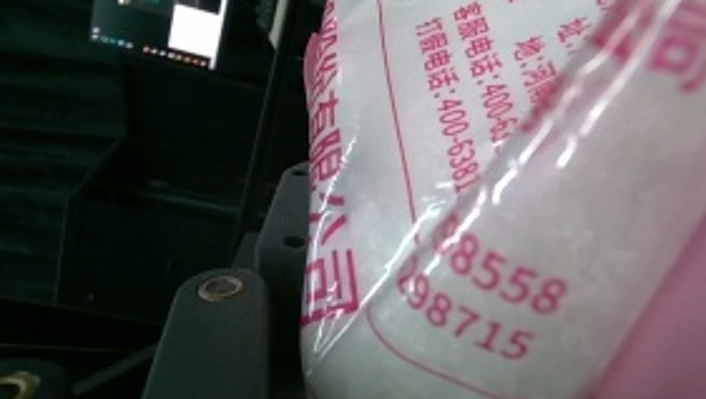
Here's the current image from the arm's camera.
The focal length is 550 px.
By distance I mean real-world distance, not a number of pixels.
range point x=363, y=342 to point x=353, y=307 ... 0.5 cm
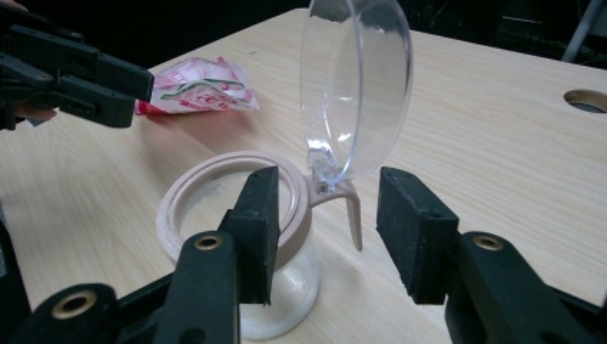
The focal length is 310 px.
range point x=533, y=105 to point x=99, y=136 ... 51.6 cm
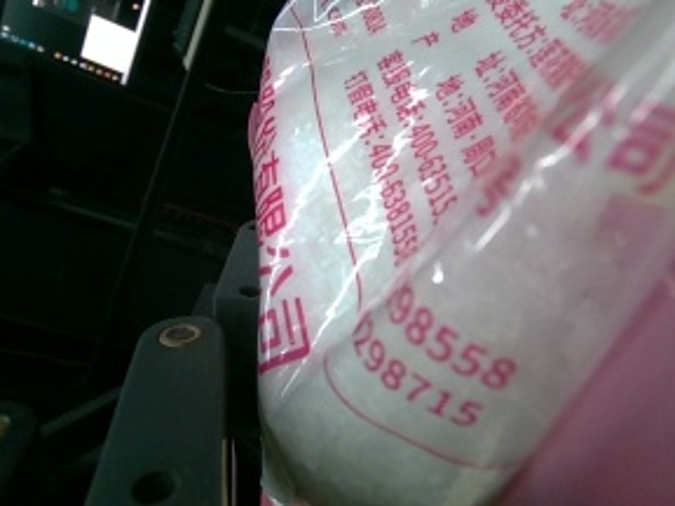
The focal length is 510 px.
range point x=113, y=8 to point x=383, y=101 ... 173.1 cm
